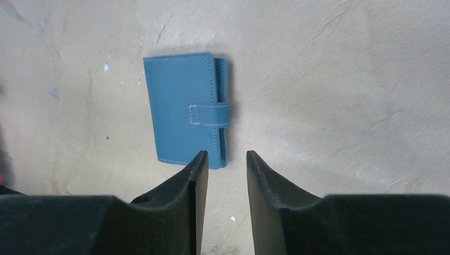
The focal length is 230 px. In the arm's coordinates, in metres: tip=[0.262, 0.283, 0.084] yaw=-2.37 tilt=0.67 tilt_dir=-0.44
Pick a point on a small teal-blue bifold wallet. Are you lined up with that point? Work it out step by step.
Small teal-blue bifold wallet: at (186, 77)
Where the gripper would land if lowered vertically: (248, 126)
Gap right in the image ≈ -0.050 m
Gap up in the image ≈ 0.046 m
Image right, in the arm's axes = (cos(yaw), sin(yaw)) = (cos(-2.37), sin(-2.37)) = (-0.717, -0.697)
Image up, in the arm's axes = (-sin(yaw), cos(yaw)) = (0.697, -0.717)
Move = gap right × image right + gap up × image up = -0.050 × (-0.717, -0.697) + 0.046 × (0.697, -0.717) = (0.068, 0.002) m
New position = tip + move = (0.262, 0.283) + (0.068, 0.002) = (0.330, 0.285) m
Length of the move = √(0.068² + 0.002²) = 0.068 m
Lined up (within 0.02 m)? 0.068 ≥ 0.02, so no
